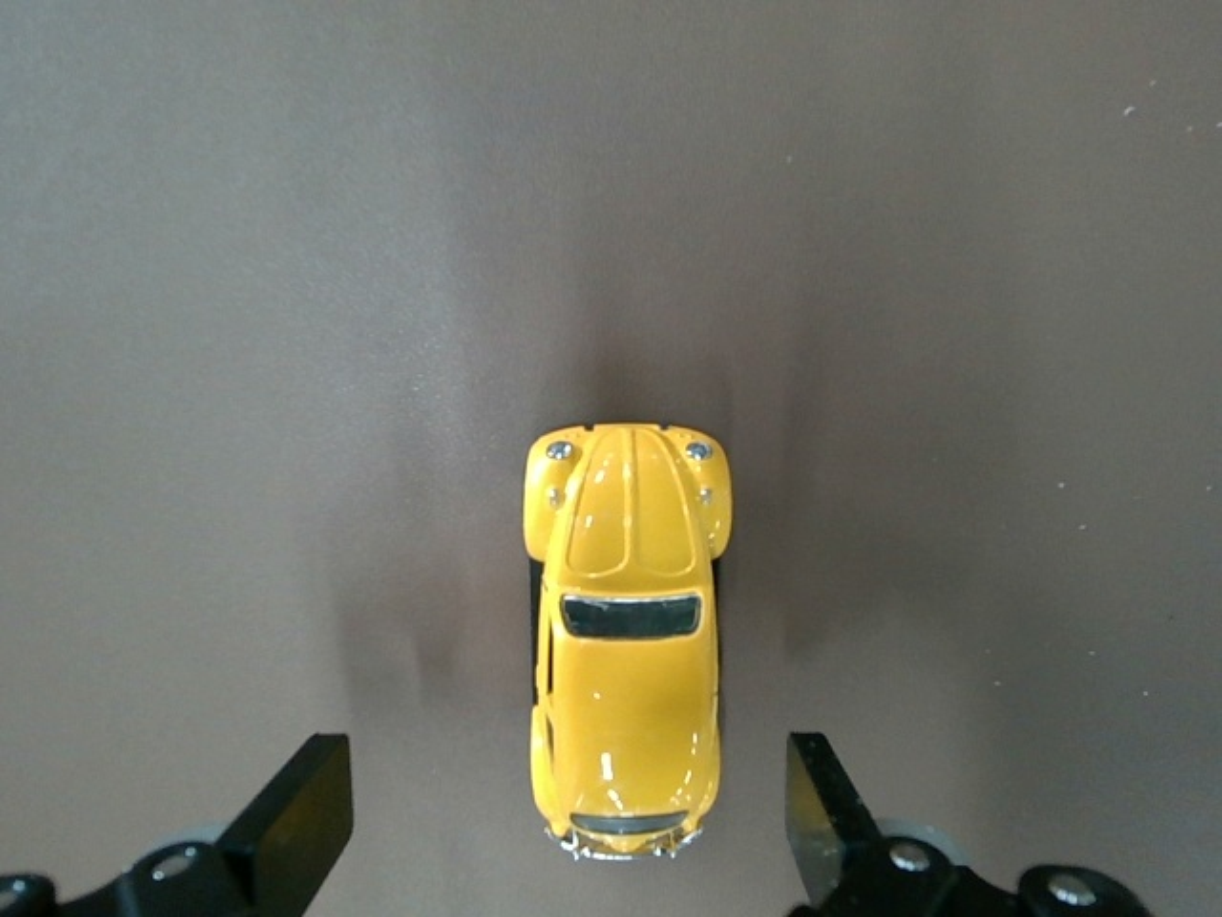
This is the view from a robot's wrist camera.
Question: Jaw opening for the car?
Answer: 4.2 centimetres

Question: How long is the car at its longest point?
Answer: 10.1 centimetres

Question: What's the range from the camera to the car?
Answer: 15.3 centimetres

